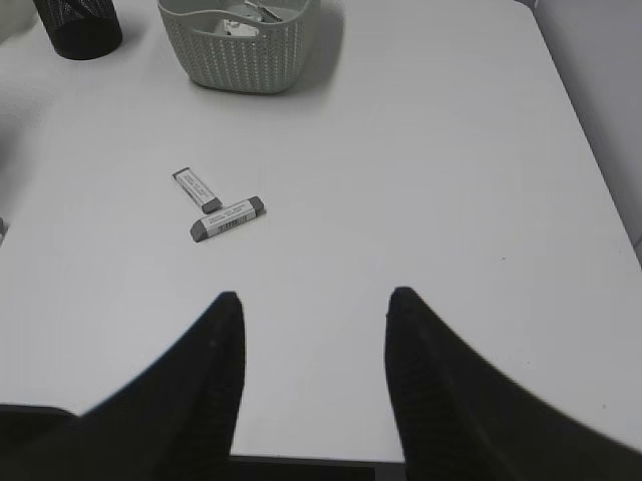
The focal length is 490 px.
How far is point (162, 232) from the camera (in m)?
0.41
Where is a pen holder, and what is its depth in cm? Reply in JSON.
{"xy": [83, 27], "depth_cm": 53.5}
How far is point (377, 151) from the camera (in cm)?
48.2
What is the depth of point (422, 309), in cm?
10.5
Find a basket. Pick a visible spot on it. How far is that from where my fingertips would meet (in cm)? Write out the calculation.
Where the fingertips would meet: at (318, 325), depth ≈ 12.1 cm
Basket: at (264, 62), depth ≈ 48.7 cm
Ahead = object depth - fingertip depth = 48.7 - 12.1 = 36.6 cm
Right of the fingertips ≈ -5.7 cm
Down from the fingertips ≈ -18.3 cm
Straight-line distance = √(ahead² + right² + down²) = √(36.6² + (-5.7)² + (-18.3)²) = 41.3 cm
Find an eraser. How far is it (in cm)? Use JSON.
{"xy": [199, 192], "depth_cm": 43.0}
